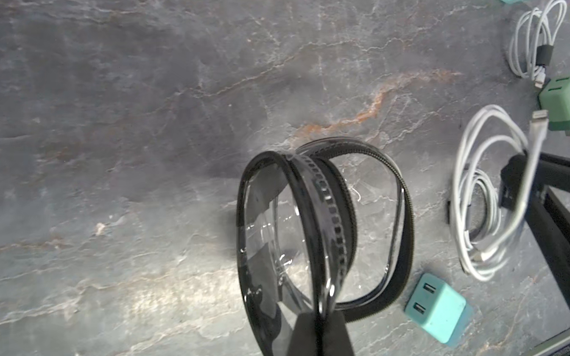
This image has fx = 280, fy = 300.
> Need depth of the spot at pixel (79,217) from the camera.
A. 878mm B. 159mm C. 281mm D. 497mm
B.
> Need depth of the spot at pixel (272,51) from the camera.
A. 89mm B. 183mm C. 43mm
B.
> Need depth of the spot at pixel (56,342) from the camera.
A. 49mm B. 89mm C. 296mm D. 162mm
D.
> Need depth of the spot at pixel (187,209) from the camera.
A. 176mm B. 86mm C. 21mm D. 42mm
A.
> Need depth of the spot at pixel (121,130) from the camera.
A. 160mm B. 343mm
A.
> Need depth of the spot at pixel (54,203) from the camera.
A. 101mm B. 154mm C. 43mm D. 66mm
B.
